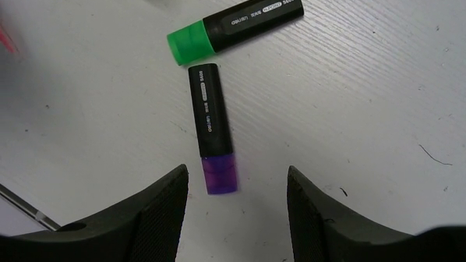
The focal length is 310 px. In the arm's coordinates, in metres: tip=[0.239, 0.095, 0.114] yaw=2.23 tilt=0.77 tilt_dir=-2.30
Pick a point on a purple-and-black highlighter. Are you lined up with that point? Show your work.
Purple-and-black highlighter: pixel (210, 126)
Going straight down, the gripper lands at: (263, 141)
Gap right in the image ~ -0.041 m
Gap up in the image ~ 0.013 m
Image right, in the arm's axes = (cos(yaw), sin(yaw)) = (cos(2.23), sin(2.23)) = (-0.612, 0.790)
Image up, in the arm's axes = (-sin(yaw), cos(yaw)) = (-0.790, -0.612)
Move = gap right * image right + gap up * image up = -0.041 * (-0.612, 0.790) + 0.013 * (-0.790, -0.612) = (0.015, -0.040) m
Target = tip + move = (0.239, 0.095) + (0.015, -0.040) = (0.254, 0.055) m
Length of the move = sqrt(0.015**2 + (-0.040)**2) = 0.043 m
Lined up (within 0.02 m)? 0.043 >= 0.02, so no
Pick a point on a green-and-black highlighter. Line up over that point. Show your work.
Green-and-black highlighter: pixel (234, 24)
Going straight down, the gripper lands at: (263, 141)
Gap right in the image ~ -0.021 m
Gap up in the image ~ 0.089 m
Image right, in the arm's axes = (cos(yaw), sin(yaw)) = (cos(2.23), sin(2.23)) = (-0.612, 0.790)
Image up, in the arm's axes = (-sin(yaw), cos(yaw)) = (-0.790, -0.612)
Move = gap right * image right + gap up * image up = -0.021 * (-0.612, 0.790) + 0.089 * (-0.790, -0.612) = (-0.057, -0.071) m
Target = tip + move = (0.239, 0.095) + (-0.057, -0.071) = (0.182, 0.024) m
Length of the move = sqrt((-0.057)**2 + (-0.071)**2) = 0.091 m
Lined up before moving (within 0.02 m)? 0.091 >= 0.02, so no
